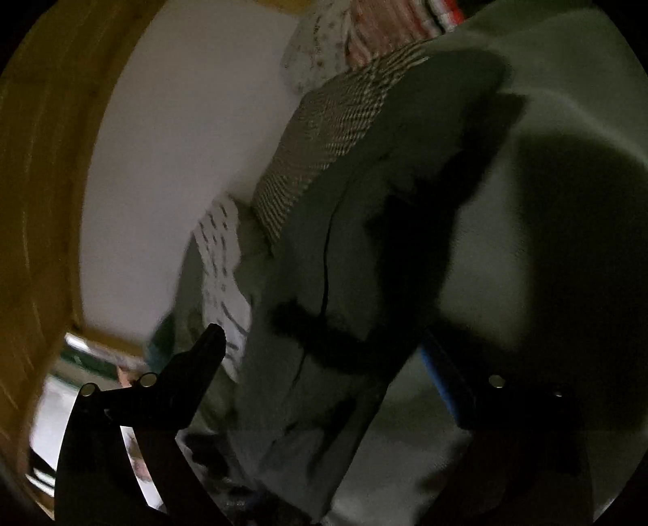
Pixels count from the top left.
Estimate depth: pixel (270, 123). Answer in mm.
Pixel (270, 123) sits about 913 millimetres away.
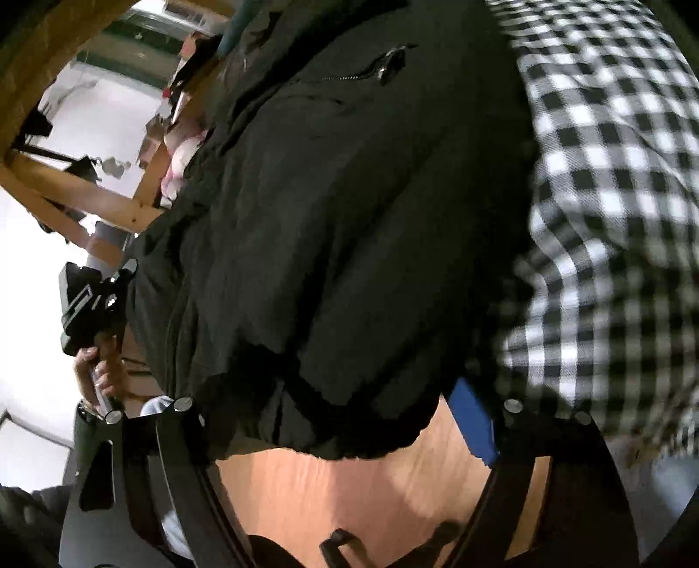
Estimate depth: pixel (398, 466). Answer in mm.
Pixel (398, 466) sits about 550 millimetres away.
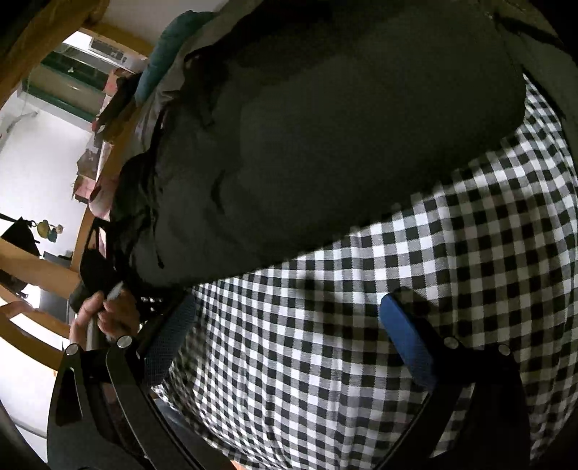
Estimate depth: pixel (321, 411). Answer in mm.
Pixel (321, 411) sits about 120 millimetres away.
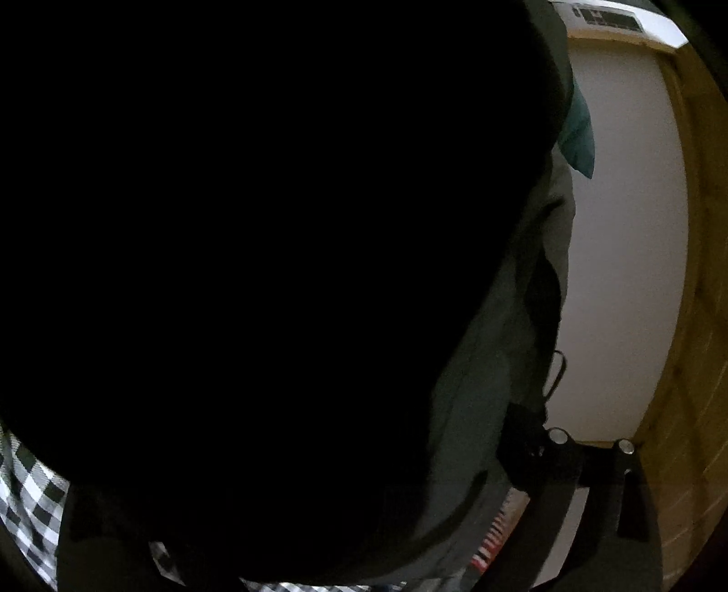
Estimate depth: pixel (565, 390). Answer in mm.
Pixel (565, 390) sits about 1132 millimetres away.
